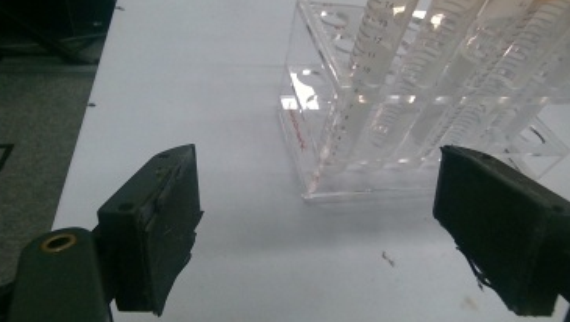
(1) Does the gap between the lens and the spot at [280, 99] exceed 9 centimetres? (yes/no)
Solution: Yes
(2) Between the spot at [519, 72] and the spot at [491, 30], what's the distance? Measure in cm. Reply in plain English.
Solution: My estimate is 3.2 centimetres.
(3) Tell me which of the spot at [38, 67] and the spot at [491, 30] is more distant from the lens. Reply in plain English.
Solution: The spot at [38, 67] sits farther back.
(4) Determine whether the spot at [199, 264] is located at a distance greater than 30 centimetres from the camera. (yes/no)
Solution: No
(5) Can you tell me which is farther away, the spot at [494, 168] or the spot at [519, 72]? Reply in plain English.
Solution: The spot at [519, 72].
